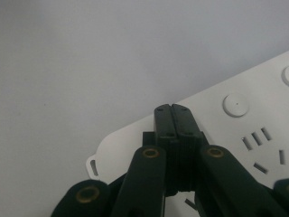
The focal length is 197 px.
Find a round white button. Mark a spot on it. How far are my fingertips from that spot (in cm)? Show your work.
Where the fingertips would meet: pixel (164, 119), depth ≈ 11.2 cm
Round white button: pixel (236, 105), depth ≈ 11.9 cm
Ahead = object depth - fingertip depth = 11.9 - 11.2 = 0.7 cm
Right of the fingertips ≈ 4.4 cm
Down from the fingertips ≈ -0.8 cm
Straight-line distance = sqrt(ahead^2 + right^2 + down^2) = sqrt(0.7^2 + 4.4^2 + (-0.8)^2) = 4.5 cm
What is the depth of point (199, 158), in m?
0.069
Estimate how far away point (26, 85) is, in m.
0.163
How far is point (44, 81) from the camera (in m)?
0.164
